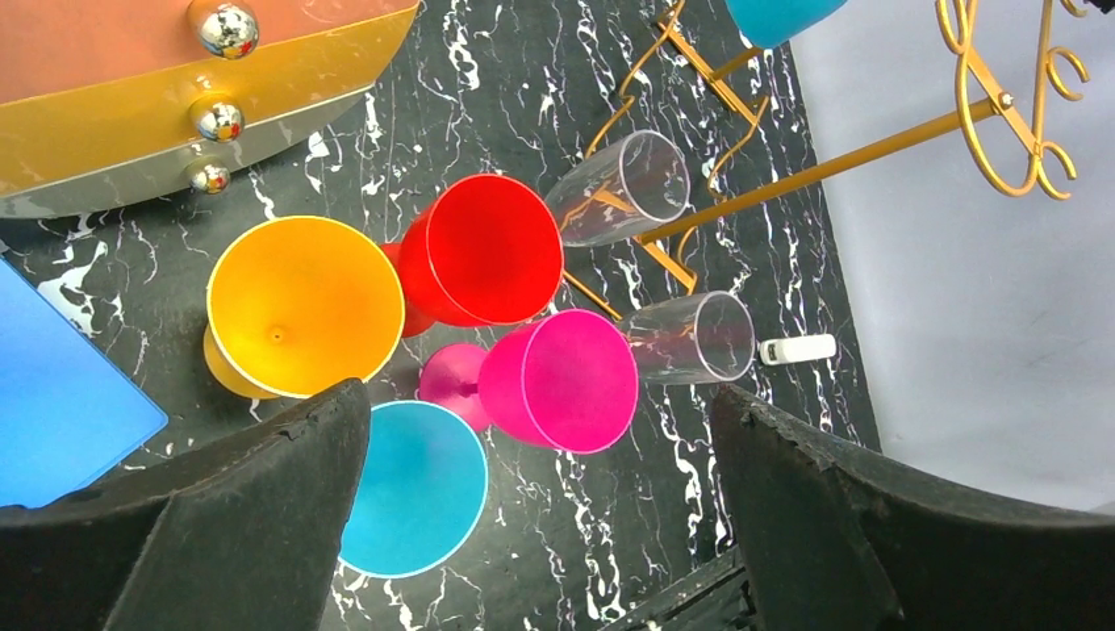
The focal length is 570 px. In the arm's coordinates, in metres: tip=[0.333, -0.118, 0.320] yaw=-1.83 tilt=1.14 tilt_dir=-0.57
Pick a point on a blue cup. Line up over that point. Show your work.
Blue cup: pixel (424, 479)
Going straight down, the gripper lands at: (303, 406)
Error right in the image ≈ 0.043 m
Error up in the image ≈ -0.041 m
Image right, in the arm's axes = (cos(yaw), sin(yaw)) = (cos(-1.83), sin(-1.83)) = (-0.256, -0.967)
Image up, in the arm's axes = (-sin(yaw), cos(yaw)) = (0.967, -0.256)
Move = error right · image right + error up · image up = 0.043 · (-0.256, -0.967) + (-0.041) · (0.967, -0.256) = (-0.051, -0.031) m
Goal = tip + move = (0.333, -0.118) + (-0.051, -0.031) = (0.282, -0.149) m
Length of the move = √((-0.051)² + (-0.031)²) = 0.060 m
Lined up to begin with (within 0.02 m)? 0.060 ≥ 0.02, so no
